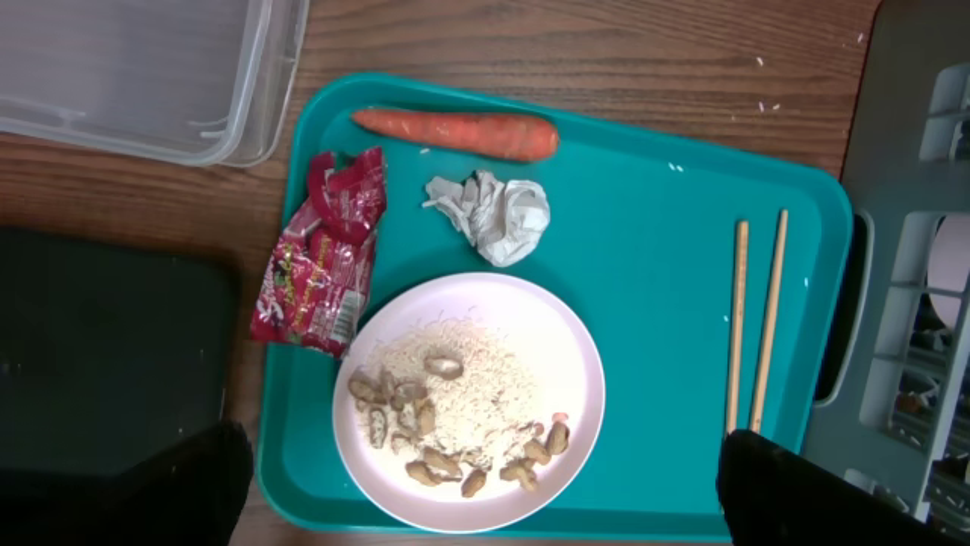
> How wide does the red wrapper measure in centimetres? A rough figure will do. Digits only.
6
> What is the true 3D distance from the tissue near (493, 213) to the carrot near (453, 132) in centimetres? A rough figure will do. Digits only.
6
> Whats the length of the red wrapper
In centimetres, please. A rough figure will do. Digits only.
12
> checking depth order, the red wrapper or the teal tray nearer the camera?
red wrapper
